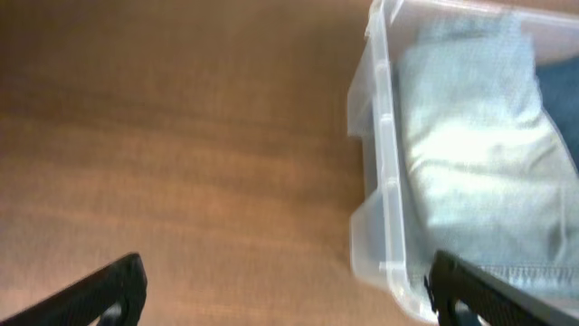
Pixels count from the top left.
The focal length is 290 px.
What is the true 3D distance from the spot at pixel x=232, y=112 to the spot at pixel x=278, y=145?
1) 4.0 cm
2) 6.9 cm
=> 2) 6.9 cm
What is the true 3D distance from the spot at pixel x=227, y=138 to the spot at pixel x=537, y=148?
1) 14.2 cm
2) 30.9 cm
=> 2) 30.9 cm
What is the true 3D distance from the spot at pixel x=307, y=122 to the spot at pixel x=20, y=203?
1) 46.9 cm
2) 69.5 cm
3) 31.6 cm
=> 3) 31.6 cm
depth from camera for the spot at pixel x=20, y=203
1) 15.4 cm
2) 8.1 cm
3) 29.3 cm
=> 3) 29.3 cm
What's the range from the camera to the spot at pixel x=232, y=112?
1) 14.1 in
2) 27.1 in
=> 1) 14.1 in
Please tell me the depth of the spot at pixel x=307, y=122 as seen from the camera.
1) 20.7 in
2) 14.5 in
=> 2) 14.5 in
